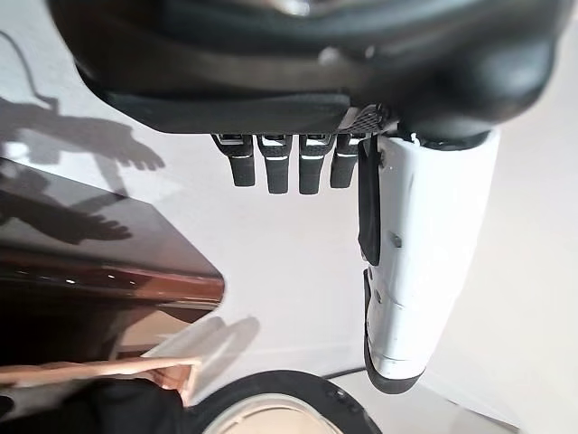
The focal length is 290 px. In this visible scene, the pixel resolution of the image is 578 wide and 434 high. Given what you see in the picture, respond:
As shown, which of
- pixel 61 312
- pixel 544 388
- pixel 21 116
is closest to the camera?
pixel 61 312

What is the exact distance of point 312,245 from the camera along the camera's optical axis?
107.1cm

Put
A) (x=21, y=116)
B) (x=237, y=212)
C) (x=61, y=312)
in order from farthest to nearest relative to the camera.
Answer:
(x=237, y=212) → (x=21, y=116) → (x=61, y=312)

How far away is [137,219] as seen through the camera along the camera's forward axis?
50.0 centimetres

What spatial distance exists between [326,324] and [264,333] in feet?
1.125

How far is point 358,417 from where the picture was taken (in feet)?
1.770

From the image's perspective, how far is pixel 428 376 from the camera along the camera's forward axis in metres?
1.406

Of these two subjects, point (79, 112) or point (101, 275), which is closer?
point (101, 275)

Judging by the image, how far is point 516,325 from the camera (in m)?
1.220

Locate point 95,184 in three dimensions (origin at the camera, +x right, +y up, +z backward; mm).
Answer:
(-395, 59, -573)

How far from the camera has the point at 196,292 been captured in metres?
0.380

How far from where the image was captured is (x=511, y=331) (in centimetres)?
123.1

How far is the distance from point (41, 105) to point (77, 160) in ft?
0.335

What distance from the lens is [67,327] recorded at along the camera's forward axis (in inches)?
11.94

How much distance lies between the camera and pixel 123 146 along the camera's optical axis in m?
0.596

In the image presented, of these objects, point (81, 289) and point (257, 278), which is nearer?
point (81, 289)

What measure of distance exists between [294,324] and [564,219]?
1109mm

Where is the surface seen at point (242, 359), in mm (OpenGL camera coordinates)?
(-169, -451, -914)

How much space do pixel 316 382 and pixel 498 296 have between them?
3.512 ft

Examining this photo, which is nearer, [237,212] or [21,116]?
[21,116]

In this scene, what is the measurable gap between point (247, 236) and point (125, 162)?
14.59 inches

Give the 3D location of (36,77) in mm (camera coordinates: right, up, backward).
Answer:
(-437, 232, -485)

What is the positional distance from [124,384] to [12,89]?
0.507m
